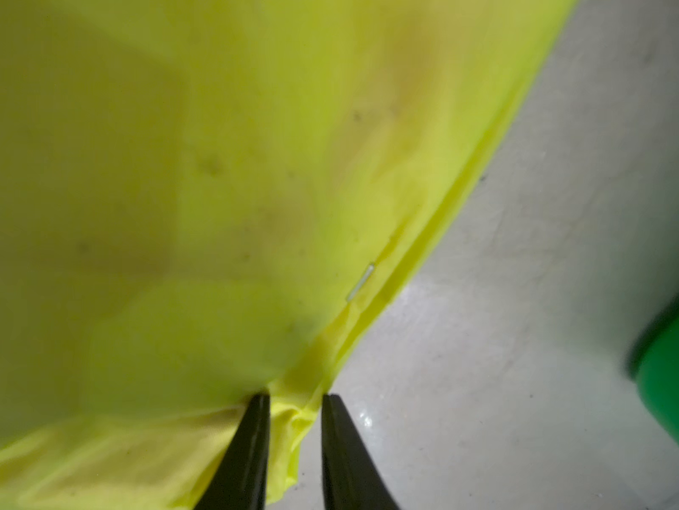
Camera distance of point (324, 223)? Maybe 76 millimetres.
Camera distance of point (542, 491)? Maybe 197 millimetres.
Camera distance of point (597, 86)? Maybe 79 millimetres.
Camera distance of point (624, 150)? Maybe 91 millimetres.
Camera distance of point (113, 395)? Maybe 79 millimetres.
